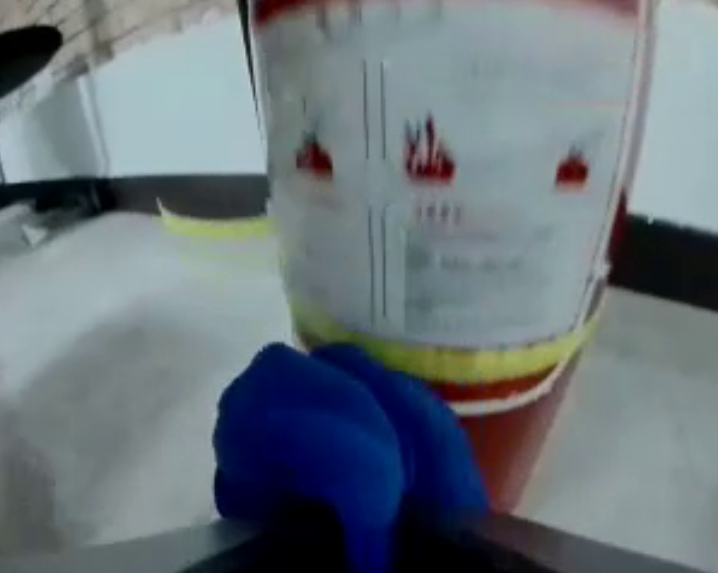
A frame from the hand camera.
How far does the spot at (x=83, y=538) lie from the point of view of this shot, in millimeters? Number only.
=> 161
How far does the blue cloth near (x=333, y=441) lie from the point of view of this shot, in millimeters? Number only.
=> 92
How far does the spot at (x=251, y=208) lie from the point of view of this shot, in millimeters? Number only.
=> 584
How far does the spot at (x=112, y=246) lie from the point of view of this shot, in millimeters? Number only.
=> 589
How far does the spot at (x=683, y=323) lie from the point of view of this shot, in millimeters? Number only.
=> 306
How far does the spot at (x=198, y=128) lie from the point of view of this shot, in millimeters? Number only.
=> 583
